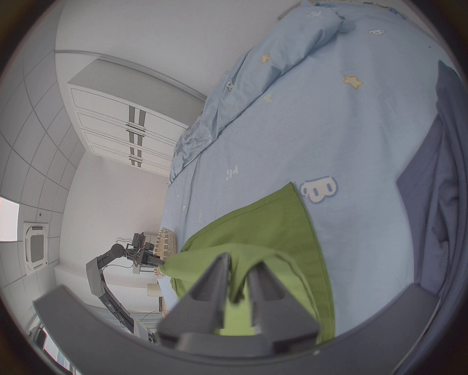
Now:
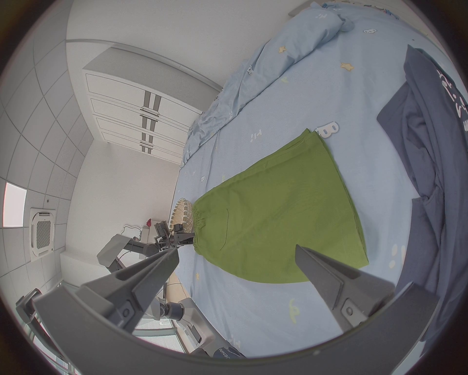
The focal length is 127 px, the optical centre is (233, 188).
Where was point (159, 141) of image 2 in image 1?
[147, 155]
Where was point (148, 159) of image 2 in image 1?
[138, 172]
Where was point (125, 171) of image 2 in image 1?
[116, 184]
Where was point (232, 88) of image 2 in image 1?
[213, 105]
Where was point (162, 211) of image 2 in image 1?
[153, 224]
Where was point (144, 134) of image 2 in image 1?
[132, 148]
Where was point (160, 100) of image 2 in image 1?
[145, 116]
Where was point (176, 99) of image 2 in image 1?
[160, 114]
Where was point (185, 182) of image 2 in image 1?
[171, 205]
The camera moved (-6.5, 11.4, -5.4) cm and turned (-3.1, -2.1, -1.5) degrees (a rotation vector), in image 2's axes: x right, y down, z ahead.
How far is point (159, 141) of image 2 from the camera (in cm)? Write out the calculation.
Match in image 1: (147, 155)
Lens distortion: too large to triangulate
Depth by eye ≈ 175.9 cm
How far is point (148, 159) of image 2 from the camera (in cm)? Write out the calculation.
Match in image 1: (138, 172)
Lens distortion: too large to triangulate
Depth by eye ≈ 263.8 cm
